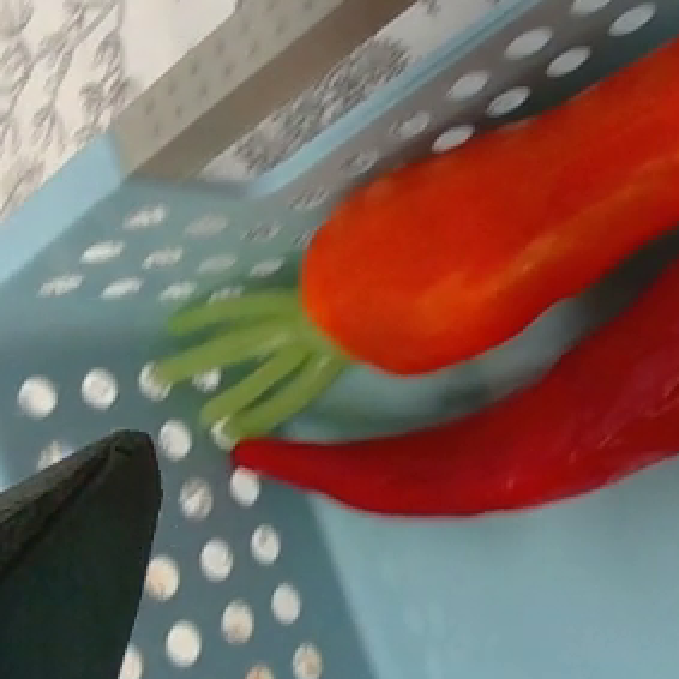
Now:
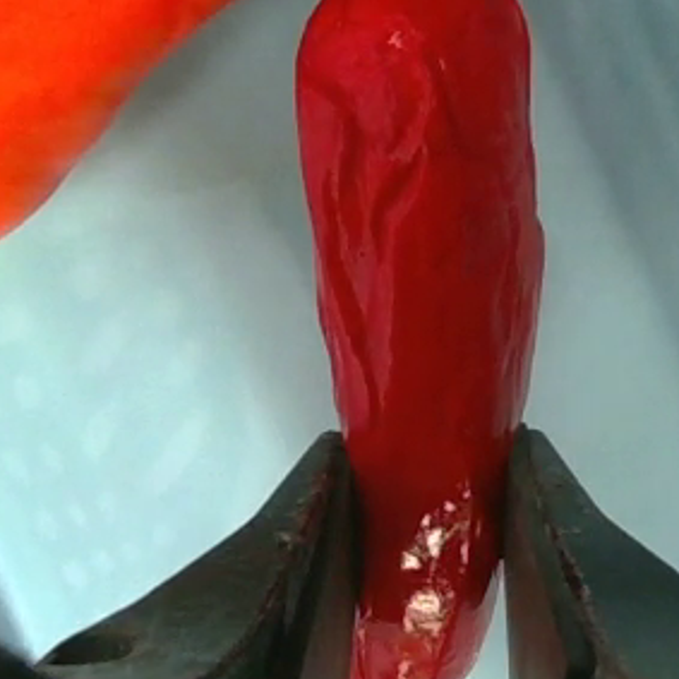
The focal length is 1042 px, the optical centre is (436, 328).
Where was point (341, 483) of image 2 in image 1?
on the gripper
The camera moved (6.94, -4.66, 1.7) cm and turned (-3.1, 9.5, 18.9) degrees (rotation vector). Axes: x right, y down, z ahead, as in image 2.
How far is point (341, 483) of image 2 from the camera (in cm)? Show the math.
Same point in image 1: it moves with the camera, so can't triangulate
Estimated depth: about 12.2 cm
